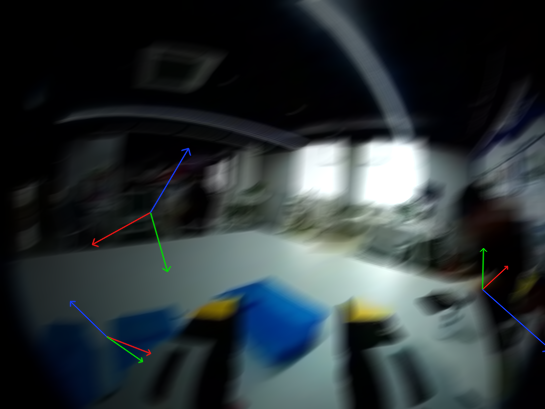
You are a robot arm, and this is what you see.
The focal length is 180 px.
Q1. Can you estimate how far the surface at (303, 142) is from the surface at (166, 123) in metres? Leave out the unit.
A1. 4.00

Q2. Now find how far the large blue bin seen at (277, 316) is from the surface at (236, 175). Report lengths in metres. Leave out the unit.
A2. 5.79

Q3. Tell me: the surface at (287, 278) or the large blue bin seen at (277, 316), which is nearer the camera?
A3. large blue bin seen at (277, 316)

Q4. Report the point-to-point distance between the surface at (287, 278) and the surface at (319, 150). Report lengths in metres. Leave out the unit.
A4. 5.15

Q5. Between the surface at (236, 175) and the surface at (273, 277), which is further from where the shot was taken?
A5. surface at (236, 175)

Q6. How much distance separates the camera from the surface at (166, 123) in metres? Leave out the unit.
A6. 3.26

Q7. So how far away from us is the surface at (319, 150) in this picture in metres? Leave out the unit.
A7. 5.01

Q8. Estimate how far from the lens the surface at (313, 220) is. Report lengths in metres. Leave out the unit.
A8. 4.54

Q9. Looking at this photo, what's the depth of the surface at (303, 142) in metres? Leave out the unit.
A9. 5.12

